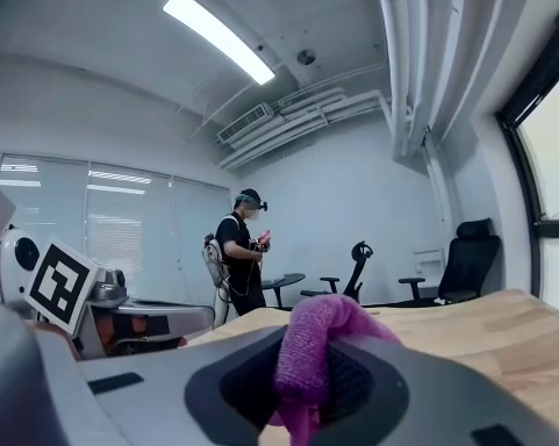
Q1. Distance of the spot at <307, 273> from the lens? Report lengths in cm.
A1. approximately 247.4 cm

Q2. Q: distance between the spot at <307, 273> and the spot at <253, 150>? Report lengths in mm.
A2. approximately 2109 mm

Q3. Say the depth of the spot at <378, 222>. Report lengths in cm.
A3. approximately 202.1 cm

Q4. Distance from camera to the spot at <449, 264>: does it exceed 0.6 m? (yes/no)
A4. yes

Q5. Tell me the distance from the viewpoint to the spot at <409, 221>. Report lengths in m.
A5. approximately 1.807 m

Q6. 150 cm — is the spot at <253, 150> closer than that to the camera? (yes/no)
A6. no

